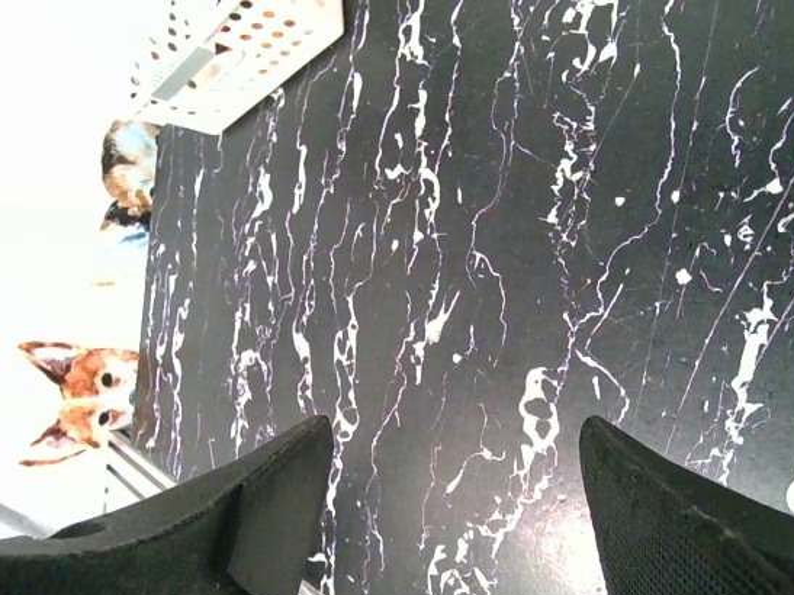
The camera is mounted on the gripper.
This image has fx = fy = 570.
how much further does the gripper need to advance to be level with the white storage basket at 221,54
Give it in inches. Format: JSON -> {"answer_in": 13.3}
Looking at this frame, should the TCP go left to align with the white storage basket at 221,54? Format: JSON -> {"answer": true}
